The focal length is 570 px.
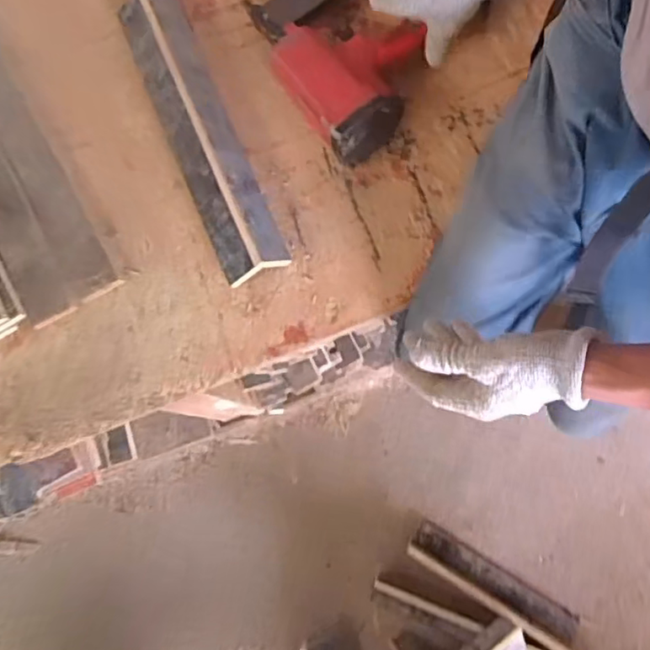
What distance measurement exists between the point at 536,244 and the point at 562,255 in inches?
2.08

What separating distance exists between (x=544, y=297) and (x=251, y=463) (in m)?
0.908

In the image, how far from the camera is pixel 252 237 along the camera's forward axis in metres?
0.635

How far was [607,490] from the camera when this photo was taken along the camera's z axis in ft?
4.002

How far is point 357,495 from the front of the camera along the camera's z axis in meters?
1.272

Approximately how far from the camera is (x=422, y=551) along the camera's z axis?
4.028 ft

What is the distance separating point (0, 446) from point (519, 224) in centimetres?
60.7

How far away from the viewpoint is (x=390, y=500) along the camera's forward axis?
4.162 ft

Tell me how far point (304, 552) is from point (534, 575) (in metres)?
0.500

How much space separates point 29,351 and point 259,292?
0.258 metres

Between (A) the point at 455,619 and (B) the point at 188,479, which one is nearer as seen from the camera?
(A) the point at 455,619

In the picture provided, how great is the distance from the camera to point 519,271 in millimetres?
543

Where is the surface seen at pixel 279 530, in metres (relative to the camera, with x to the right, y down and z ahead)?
(-0.082, 0.437, 1.314)

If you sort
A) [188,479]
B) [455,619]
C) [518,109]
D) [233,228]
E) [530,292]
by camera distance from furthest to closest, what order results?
1. [188,479]
2. [455,619]
3. [233,228]
4. [530,292]
5. [518,109]

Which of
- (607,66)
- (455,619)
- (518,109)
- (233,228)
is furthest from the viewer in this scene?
(455,619)

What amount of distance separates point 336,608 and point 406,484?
300mm

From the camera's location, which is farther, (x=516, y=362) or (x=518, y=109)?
(x=518, y=109)

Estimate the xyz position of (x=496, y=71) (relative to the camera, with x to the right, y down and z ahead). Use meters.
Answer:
(0.215, -0.316, 0.659)

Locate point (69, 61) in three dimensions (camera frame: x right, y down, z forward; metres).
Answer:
(-0.297, -0.319, 0.719)

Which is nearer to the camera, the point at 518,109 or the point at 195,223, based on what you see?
the point at 518,109

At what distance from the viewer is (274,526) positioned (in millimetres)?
1318

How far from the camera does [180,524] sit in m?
1.343

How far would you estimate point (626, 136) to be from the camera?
0.433 metres
